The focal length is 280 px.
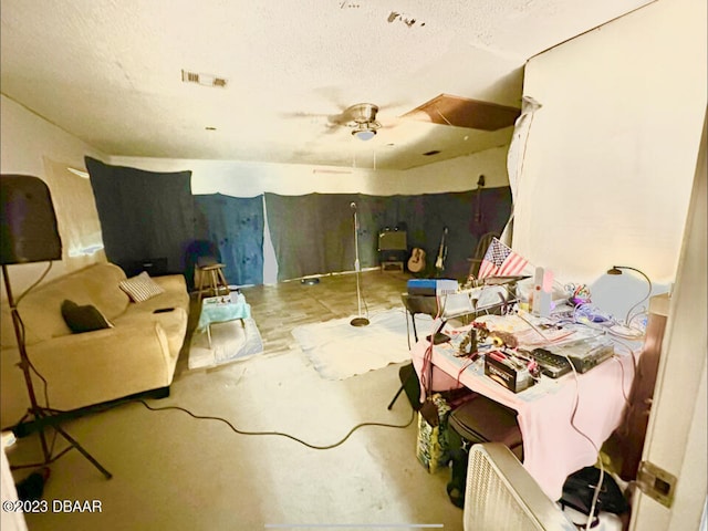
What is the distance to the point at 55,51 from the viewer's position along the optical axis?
3.85 ft

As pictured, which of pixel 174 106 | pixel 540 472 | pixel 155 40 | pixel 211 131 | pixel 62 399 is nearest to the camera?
pixel 540 472

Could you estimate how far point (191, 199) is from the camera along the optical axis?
4.12m

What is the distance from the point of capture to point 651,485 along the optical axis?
0.42 meters

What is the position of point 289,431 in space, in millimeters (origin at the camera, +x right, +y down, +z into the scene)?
(-368, 948, 1598)

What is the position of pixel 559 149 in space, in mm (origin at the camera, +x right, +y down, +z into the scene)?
(1055, -594, 1443)

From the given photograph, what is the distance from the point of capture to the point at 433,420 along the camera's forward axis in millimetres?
1272

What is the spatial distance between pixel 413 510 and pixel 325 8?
207 centimetres

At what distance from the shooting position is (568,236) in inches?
56.7

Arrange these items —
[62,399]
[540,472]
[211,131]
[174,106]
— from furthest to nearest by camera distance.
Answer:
[211,131] > [174,106] > [62,399] > [540,472]

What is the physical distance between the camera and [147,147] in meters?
3.25

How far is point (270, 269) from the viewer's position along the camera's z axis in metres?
4.82

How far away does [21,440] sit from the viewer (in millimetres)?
1153

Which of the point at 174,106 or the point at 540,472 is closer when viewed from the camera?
the point at 540,472

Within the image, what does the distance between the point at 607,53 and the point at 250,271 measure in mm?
4567

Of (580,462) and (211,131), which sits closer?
(580,462)

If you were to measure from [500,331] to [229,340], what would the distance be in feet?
7.83

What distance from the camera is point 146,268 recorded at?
3.62 m

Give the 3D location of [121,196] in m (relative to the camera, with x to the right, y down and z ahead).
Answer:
(-2.51, -0.74, 3.02)

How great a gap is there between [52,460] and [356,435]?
1.43 metres

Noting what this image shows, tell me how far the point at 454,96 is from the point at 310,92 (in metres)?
1.06

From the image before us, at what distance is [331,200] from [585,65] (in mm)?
4014

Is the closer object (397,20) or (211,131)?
(397,20)
